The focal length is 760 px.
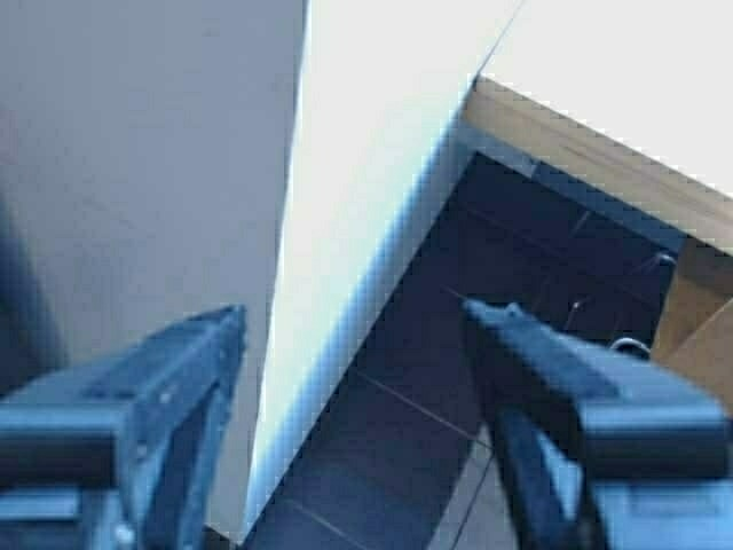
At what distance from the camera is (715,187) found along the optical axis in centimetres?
89.7

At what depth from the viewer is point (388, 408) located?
54.95 inches

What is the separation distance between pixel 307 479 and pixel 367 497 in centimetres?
10.7

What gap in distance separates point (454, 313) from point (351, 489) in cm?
41.8

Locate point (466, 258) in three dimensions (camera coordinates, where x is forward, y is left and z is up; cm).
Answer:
(159.1, -21.1, 8.1)

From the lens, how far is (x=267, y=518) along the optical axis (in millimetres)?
1264

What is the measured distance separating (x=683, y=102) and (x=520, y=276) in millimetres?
664

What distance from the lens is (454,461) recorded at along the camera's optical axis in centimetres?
136.8

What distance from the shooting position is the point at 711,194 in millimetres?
903

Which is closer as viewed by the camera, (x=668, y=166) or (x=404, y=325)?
(x=668, y=166)

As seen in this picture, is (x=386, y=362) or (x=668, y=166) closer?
(x=668, y=166)

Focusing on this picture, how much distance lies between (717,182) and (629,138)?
4.55 inches

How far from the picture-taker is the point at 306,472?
131.1cm

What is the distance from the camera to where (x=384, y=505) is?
1.307 m

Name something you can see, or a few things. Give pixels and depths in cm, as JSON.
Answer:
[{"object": "table", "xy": [596, 160], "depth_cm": 93.8}]

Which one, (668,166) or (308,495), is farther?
(308,495)

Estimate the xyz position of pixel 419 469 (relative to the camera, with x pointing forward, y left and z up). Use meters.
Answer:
(1.350, -0.096, -0.306)

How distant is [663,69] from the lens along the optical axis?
985mm
